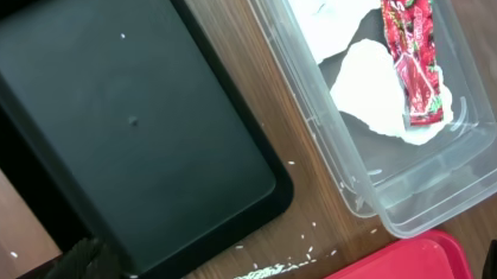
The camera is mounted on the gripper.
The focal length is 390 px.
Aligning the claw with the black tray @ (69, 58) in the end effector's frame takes 20 centimeters left and 2 centimeters down.
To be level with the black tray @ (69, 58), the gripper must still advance 25 centimeters.
